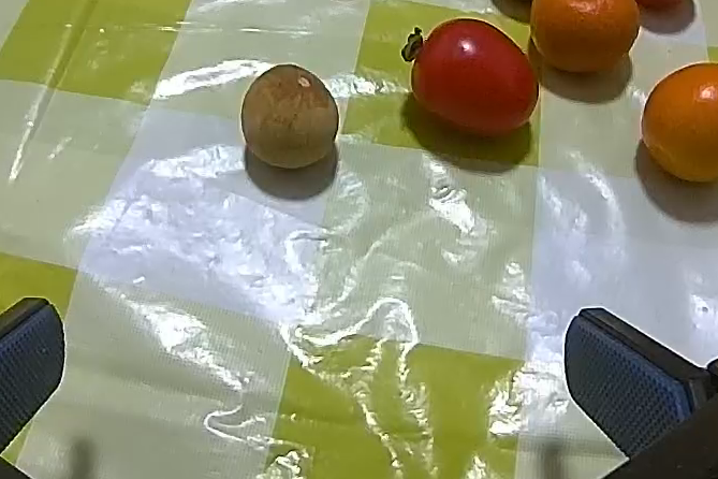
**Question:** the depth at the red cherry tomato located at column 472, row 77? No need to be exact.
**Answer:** ~21 cm

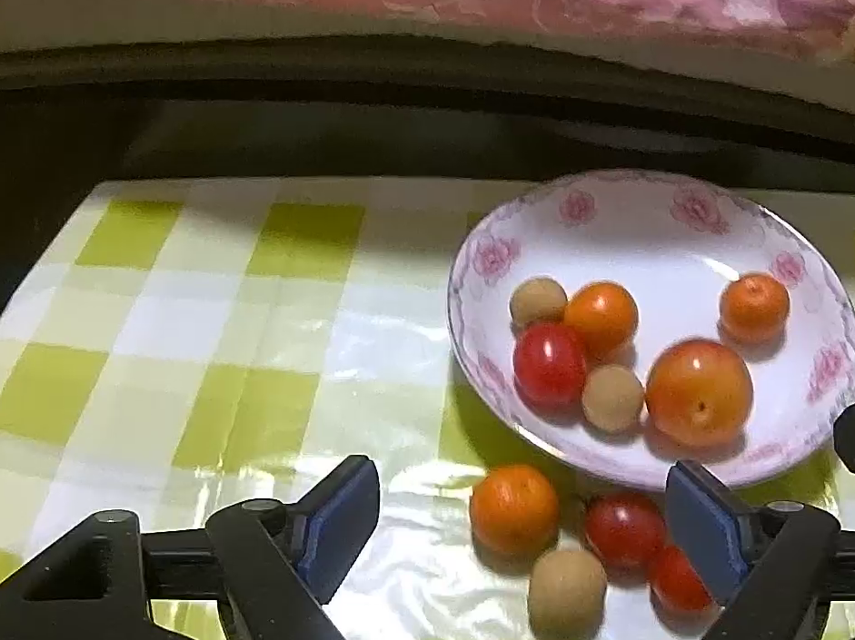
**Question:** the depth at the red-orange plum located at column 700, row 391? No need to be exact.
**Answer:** ~25 cm

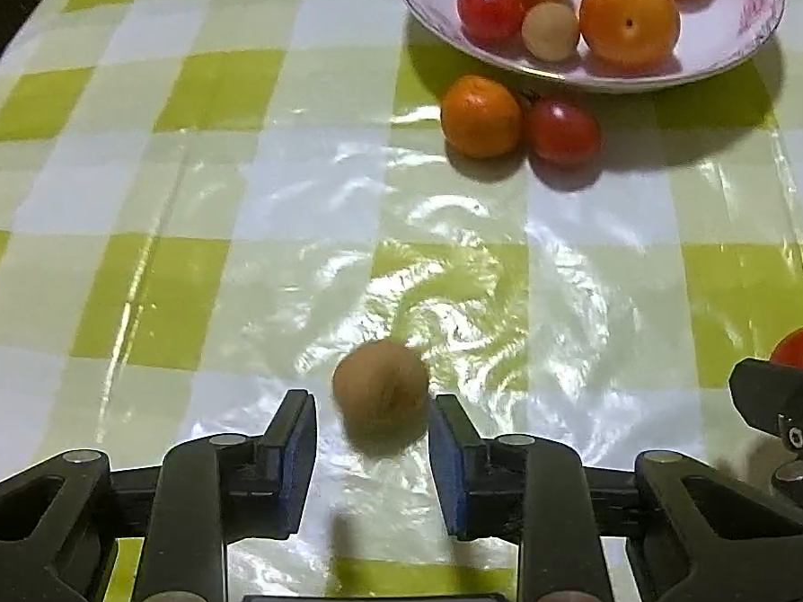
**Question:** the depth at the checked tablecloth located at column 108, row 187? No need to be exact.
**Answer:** ~29 cm

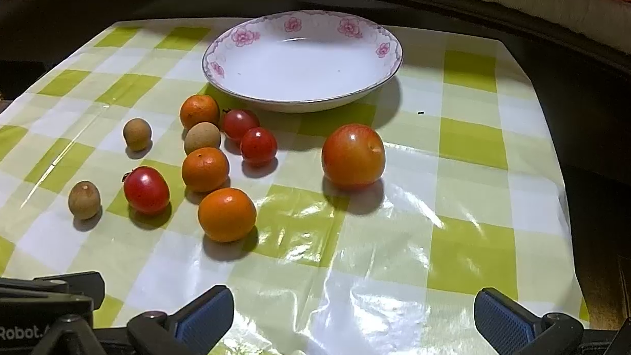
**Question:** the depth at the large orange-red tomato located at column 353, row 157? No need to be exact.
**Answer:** ~24 cm

